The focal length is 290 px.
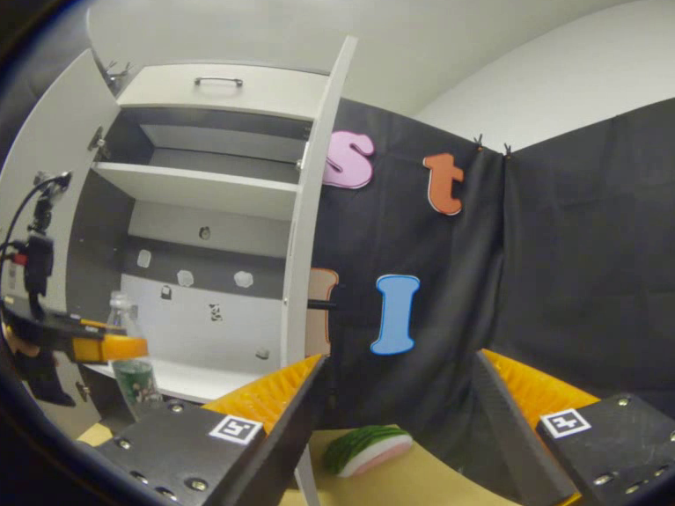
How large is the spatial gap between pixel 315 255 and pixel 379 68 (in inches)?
57.55

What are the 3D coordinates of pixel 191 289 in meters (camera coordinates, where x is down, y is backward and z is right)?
(0.115, -0.696, -0.404)

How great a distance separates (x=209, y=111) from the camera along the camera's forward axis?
0.460 metres

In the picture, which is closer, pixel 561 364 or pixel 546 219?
pixel 561 364

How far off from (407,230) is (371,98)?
1.451 m

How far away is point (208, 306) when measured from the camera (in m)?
0.712

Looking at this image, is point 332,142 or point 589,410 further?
point 332,142

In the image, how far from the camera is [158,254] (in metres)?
0.662

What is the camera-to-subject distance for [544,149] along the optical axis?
80.1cm

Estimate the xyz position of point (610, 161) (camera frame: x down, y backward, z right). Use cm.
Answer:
(-32.3, -52.4, 82.9)

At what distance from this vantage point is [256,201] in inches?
23.46

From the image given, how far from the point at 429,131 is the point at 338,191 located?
1.631 ft

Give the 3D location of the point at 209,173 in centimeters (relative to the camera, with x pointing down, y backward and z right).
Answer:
(-15.7, -46.6, -24.3)

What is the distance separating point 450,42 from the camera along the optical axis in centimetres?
105.3

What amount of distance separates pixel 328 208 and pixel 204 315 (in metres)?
0.526

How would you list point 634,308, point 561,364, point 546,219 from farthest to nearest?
point 546,219 → point 561,364 → point 634,308

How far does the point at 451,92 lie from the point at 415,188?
1.199m

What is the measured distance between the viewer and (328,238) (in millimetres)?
883

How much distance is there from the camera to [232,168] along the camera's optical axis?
2.421ft

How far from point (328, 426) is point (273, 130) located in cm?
103.9

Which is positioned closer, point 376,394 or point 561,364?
point 561,364

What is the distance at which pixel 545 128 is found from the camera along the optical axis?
2.686 feet

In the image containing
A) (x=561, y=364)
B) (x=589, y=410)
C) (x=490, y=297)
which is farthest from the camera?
(x=490, y=297)
